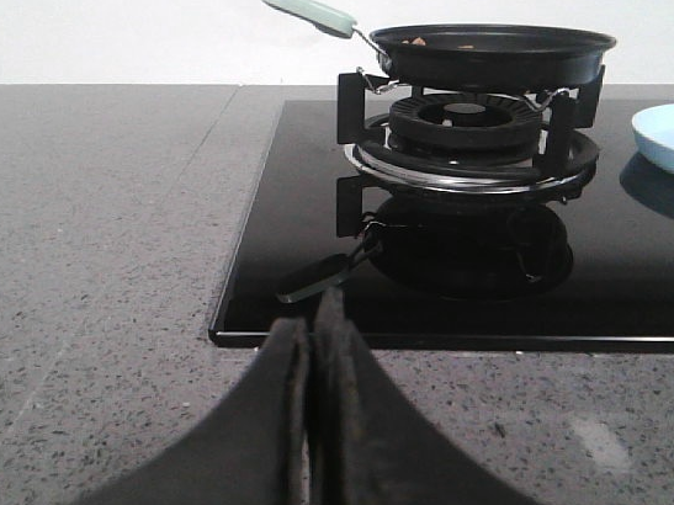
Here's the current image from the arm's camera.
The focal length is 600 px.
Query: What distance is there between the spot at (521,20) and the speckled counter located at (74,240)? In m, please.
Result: 0.556 m.
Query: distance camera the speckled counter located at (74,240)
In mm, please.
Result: 337 mm.
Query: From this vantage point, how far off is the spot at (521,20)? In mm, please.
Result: 681 mm.
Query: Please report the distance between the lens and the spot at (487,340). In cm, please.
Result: 25.0 cm.
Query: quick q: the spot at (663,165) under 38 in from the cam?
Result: Yes.
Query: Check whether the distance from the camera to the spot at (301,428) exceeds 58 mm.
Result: Yes.
